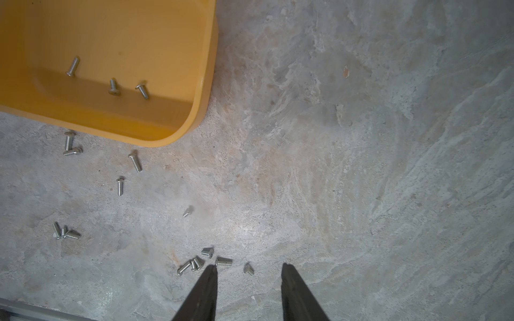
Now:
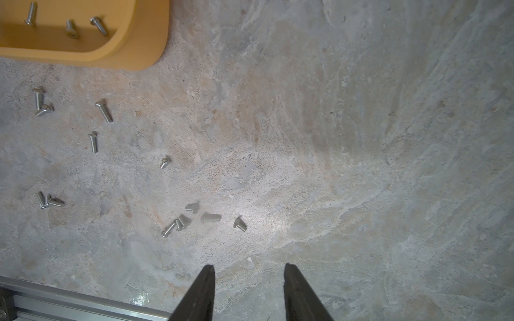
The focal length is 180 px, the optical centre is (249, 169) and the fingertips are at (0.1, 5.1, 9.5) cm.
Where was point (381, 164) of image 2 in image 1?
[367, 234]
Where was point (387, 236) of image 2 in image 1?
[365, 287]
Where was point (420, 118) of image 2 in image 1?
[398, 204]
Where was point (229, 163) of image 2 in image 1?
[245, 219]
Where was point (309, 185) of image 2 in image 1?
[310, 243]
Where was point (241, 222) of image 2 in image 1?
[250, 267]
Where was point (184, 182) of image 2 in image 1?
[202, 229]
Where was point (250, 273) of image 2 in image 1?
[252, 309]
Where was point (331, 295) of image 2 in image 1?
out of view
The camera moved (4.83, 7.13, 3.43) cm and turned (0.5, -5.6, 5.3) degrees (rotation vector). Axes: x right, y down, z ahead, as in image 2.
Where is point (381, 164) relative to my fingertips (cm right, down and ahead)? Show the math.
Same point in image 1: (367, 234)
Lens distortion: small, but non-square pixels can throw off triangulation
Depth ~ 18.9 cm
Right of the camera = (x - centre x) * depth / focal length = (381 - 249) * 18.9 / 180 = 13.9 cm
Down from the camera = (y - centre y) * depth / focal length = (164 - 169) * 18.9 / 180 = -0.5 cm
From the fingertips = (right, down, depth) - fingertips = (13.9, -0.5, 18.9) - (0.1, 5.1, 9.5) = (13.8, -5.6, 9.4) cm
Would the fingertips close on that exact spot? no
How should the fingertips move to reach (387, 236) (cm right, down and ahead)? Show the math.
Same point in image 1: (365, 287)
Lens distortion: small, but non-square pixels can throw off triangulation
Depth ~ 20.2 cm
Right of the camera ~ 15.6 cm
Down from the camera ~ 6.9 cm
From the fingertips = (right, down, depth) - fingertips = (15.6, 6.9, 20.2) - (0.1, 5.1, 9.5) = (15.5, 1.8, 10.7) cm
Would the fingertips close on that exact spot? no
